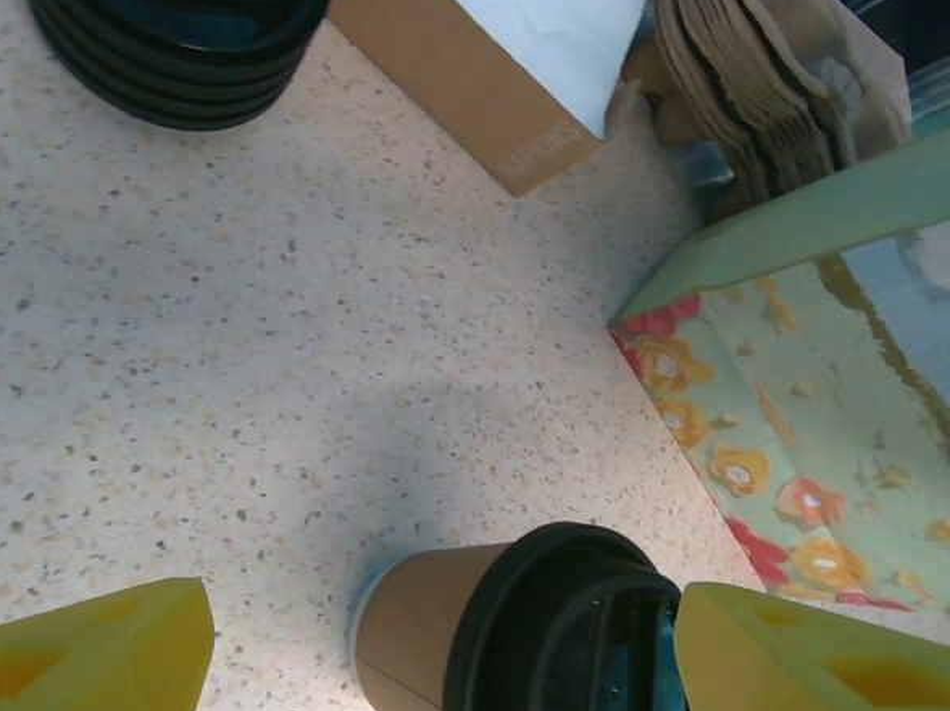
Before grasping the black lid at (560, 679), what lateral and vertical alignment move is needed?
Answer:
right 0.029 m; down 0.063 m
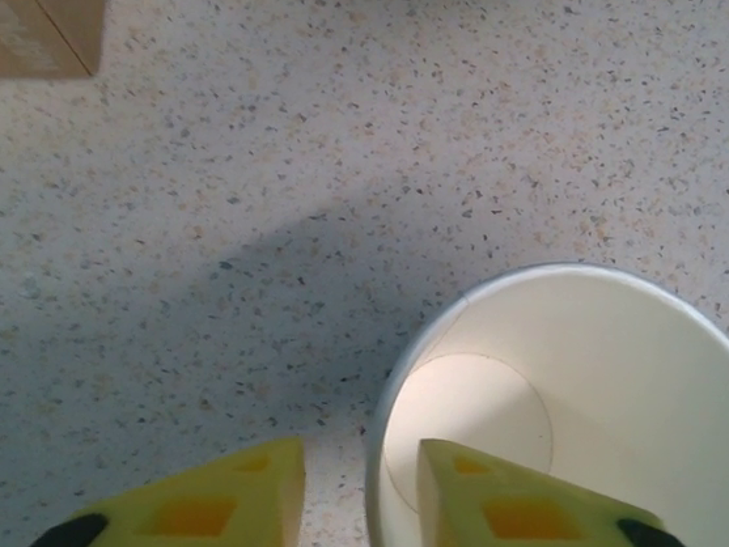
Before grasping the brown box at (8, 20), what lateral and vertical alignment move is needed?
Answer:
left 0.121 m; up 0.073 m
